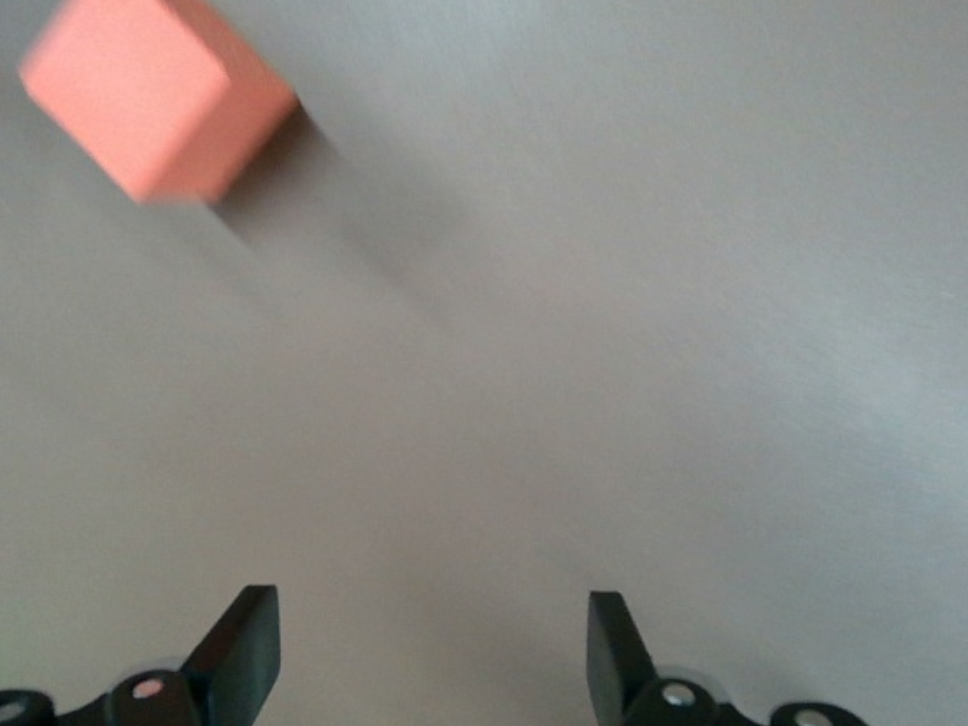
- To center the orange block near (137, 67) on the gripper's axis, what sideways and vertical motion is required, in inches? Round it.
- You'd move 4 in left and 7 in up.
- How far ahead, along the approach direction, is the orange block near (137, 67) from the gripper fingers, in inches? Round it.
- Something like 4 in.
